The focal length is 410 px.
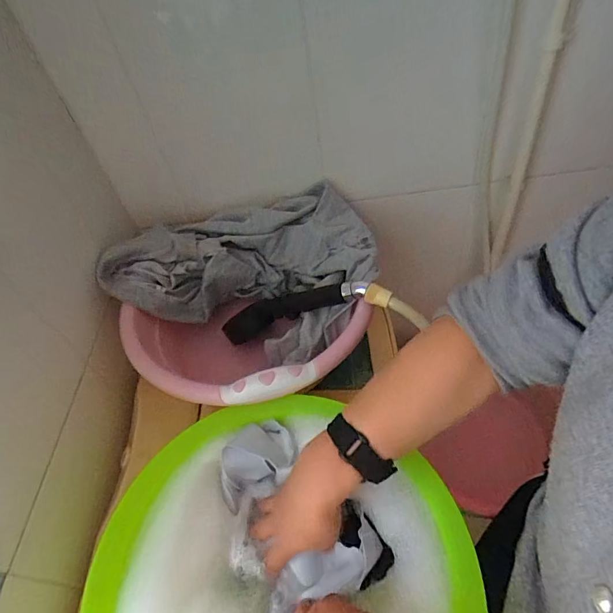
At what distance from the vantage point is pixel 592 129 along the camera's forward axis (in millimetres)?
639

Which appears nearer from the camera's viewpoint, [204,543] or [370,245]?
[204,543]

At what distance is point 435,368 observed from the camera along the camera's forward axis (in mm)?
349

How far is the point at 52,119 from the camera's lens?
0.59 metres

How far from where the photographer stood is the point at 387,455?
371 mm

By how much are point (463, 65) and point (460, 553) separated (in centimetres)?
56.2

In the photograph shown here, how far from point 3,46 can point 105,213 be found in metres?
0.25

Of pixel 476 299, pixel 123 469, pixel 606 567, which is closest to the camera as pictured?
pixel 606 567

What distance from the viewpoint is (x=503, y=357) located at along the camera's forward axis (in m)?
0.34

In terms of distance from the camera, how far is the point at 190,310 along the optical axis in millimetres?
663

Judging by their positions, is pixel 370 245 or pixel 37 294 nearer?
pixel 370 245

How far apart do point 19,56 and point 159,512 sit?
0.59 meters

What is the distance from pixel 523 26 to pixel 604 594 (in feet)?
1.92

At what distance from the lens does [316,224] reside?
2.163 feet

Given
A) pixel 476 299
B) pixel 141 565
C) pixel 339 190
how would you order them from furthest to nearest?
pixel 339 190
pixel 141 565
pixel 476 299

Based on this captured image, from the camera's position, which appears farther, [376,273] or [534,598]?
[376,273]

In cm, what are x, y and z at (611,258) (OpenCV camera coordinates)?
(18.4, -2.9, 25.0)

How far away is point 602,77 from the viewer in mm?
584

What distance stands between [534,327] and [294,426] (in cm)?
29.6

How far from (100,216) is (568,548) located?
0.74 m

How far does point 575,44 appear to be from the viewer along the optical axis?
0.54 m

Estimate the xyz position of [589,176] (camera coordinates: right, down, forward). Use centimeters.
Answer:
(47.0, -21.6, 68.8)

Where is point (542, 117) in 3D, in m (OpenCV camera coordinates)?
(0.348, -0.278, 0.609)
